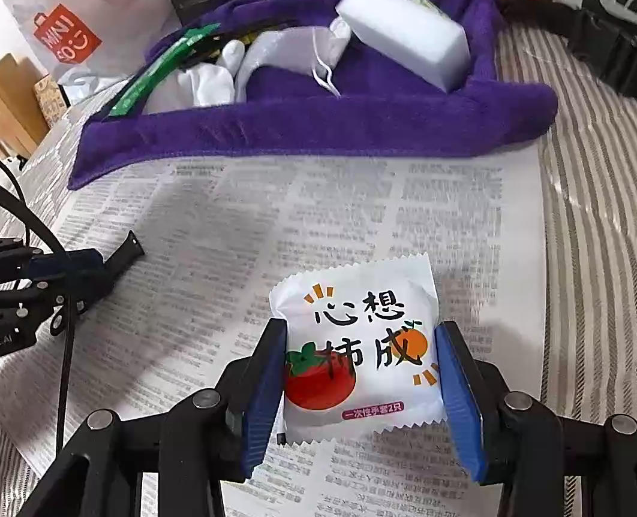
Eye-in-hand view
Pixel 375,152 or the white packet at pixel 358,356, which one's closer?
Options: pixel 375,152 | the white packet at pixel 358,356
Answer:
the white packet at pixel 358,356
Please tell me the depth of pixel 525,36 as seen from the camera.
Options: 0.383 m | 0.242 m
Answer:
0.242 m
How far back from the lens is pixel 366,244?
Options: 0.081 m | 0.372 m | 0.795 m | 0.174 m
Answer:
0.174 m
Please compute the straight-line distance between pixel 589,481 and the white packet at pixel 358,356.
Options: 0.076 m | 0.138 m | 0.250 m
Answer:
0.076 m
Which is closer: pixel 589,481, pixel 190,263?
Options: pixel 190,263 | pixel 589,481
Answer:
pixel 589,481
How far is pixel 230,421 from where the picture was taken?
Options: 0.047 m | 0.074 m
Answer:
0.074 m
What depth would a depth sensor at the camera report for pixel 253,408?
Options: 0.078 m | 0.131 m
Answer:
0.078 m
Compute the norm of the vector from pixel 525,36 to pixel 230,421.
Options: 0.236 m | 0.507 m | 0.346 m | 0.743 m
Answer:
0.346 m
